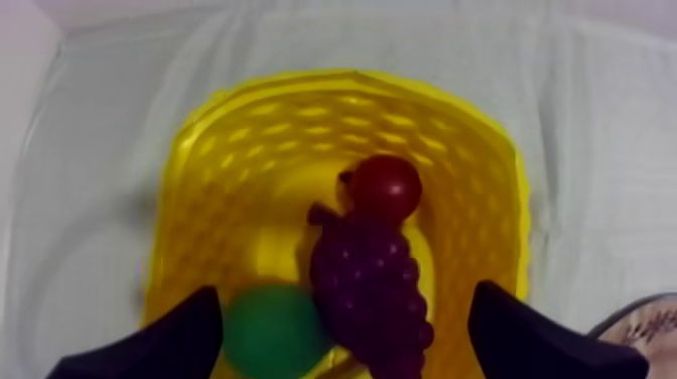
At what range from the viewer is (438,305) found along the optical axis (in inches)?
10.53

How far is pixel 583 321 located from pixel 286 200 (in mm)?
272

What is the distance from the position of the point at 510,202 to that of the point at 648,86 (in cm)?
29.4

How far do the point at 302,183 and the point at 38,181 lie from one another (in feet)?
1.01

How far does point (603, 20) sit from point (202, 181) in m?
0.43

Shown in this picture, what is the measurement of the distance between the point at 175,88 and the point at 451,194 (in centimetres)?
27.2

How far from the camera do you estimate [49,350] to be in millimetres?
293

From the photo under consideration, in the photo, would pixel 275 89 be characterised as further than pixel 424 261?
No

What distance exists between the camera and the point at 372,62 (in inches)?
13.28

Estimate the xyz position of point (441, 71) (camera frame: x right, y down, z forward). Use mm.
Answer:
(93, -109, 330)

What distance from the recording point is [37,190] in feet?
1.11

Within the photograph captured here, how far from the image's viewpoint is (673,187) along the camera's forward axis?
0.28 meters

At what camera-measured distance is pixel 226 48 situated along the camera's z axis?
0.35 meters

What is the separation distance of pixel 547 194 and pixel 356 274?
187mm

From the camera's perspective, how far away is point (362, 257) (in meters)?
0.24

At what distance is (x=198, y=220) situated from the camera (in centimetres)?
23.1

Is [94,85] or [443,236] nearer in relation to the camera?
[443,236]

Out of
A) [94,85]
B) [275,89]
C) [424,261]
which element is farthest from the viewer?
[94,85]

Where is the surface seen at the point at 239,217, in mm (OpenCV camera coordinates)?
(-72, 18, 277)

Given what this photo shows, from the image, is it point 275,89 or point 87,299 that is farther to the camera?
point 87,299

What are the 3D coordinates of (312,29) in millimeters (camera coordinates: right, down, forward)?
(-24, -157, 352)

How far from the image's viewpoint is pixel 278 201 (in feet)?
0.98

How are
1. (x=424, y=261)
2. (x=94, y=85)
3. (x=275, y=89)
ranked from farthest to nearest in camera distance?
(x=94, y=85) > (x=424, y=261) > (x=275, y=89)
